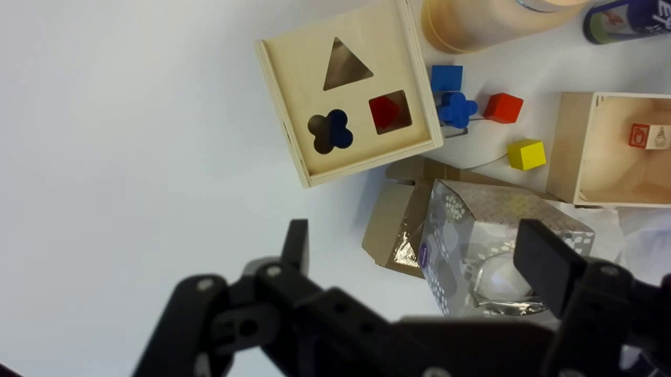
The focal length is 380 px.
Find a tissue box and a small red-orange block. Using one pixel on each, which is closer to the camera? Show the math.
Tissue box: at (472, 251), depth ~ 32.3 cm
Small red-orange block: at (505, 108), depth ~ 45.9 cm
Compare the depths: 32.3 < 45.9
Answer: tissue box
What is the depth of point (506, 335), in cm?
9.1
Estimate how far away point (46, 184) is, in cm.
50.9
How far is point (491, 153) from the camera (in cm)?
50.5
